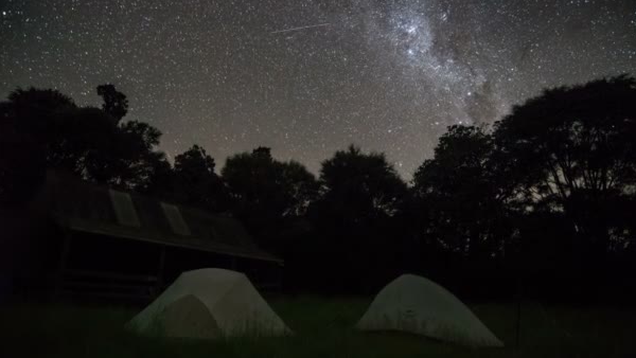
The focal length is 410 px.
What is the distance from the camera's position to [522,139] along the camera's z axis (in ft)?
75.4

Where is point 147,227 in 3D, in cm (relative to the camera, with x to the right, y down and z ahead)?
(-662, 188, 1580)

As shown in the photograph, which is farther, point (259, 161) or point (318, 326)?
point (259, 161)

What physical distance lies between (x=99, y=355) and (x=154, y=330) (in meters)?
2.20

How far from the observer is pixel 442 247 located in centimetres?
2852

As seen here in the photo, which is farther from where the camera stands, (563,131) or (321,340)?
(563,131)

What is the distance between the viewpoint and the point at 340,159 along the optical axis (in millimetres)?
33000

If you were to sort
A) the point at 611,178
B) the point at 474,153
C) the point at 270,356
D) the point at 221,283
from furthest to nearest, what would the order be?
the point at 474,153 > the point at 611,178 > the point at 221,283 > the point at 270,356

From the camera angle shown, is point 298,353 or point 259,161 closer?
point 298,353

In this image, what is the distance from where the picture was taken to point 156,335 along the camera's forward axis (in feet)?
22.5

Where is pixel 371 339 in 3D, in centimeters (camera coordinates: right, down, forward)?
(97, 292, 738)

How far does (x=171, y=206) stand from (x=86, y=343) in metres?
13.8

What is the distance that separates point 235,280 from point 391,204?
23.6 m

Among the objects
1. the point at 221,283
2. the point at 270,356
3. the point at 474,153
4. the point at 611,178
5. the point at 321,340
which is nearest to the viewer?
the point at 270,356

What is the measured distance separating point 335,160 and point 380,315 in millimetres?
24678

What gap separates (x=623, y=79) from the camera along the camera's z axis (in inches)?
809

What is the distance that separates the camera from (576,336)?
9.39m

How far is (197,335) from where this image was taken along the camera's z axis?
7344mm

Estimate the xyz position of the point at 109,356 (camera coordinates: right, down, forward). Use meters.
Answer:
(-2.55, 2.17, 4.97)

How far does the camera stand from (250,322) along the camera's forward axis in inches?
314

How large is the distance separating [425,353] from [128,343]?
4427 mm

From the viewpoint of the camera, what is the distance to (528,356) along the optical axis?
6770mm

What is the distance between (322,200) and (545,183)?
1535 centimetres
